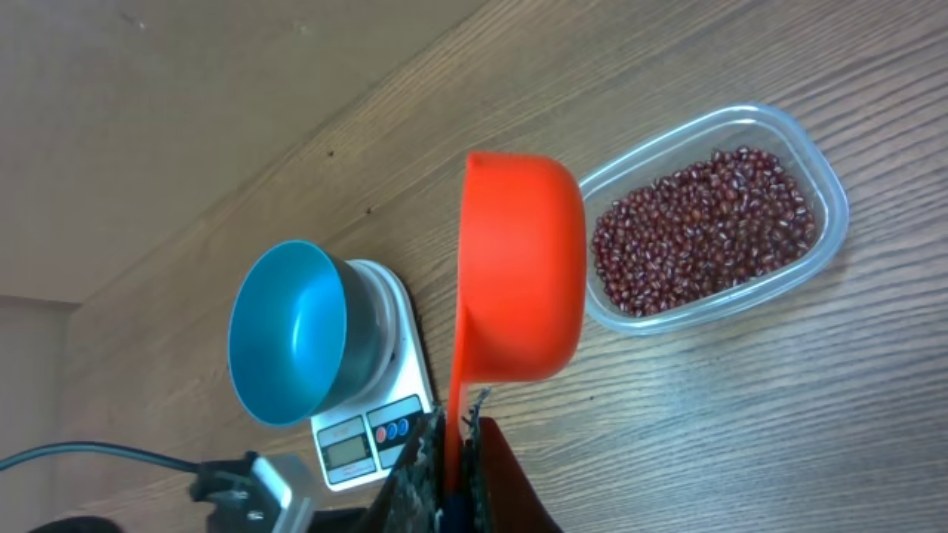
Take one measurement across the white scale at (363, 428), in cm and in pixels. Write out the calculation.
Real size ≈ 20.4 cm
Edge pixels: (355, 486), (401, 283)
Size in the image = √((401 − 355)² + (486 − 283)²) = 208 px
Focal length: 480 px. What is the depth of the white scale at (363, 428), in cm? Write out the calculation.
Distance = focal length × real size ÷ size in the image = 480 × 20.4 ÷ 208 = 47.1 cm
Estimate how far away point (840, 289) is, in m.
0.306
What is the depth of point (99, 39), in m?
0.451
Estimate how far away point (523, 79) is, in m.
0.469
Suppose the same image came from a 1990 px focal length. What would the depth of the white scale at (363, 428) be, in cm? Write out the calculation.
Distance = focal length × real size ÷ size in the image = 1990 × 20.4 ÷ 208 = 195.2 cm
